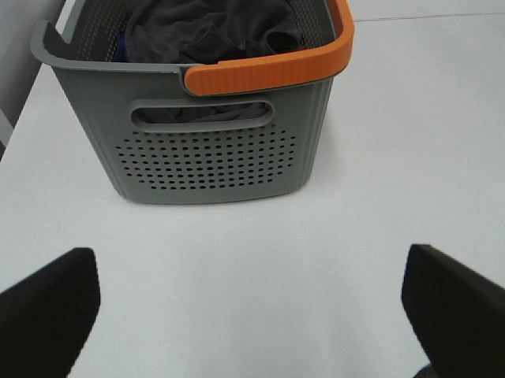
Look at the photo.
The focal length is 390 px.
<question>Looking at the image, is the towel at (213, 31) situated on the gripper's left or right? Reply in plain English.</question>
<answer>With the gripper as reference, the towel at (213, 31) sits to the left.</answer>
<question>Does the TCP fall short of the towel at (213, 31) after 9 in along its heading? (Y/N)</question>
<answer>Y</answer>
